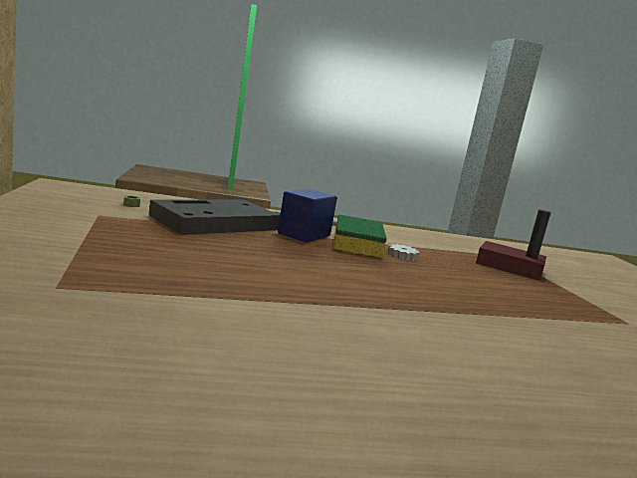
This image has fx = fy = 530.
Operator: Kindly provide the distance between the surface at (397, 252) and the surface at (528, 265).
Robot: roughly 6.4 inches
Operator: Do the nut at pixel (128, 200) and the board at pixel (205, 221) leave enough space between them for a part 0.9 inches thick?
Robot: yep
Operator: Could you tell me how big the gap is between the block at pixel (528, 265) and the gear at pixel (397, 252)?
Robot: roughly 3.2 inches
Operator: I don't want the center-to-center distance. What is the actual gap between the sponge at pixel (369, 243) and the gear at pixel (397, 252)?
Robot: roughly 0.3 inches
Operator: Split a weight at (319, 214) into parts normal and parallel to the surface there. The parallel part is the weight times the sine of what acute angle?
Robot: roughly 90 degrees
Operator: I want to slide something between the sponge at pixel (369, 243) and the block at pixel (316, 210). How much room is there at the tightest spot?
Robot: roughly 0.2 inches
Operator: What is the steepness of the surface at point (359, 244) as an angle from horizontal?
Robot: roughly 88 degrees
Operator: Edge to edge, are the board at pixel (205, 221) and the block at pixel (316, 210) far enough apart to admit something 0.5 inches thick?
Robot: nope
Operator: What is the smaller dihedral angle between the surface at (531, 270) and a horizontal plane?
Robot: roughly 90 degrees
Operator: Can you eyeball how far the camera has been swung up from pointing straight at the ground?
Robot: roughly 76 degrees
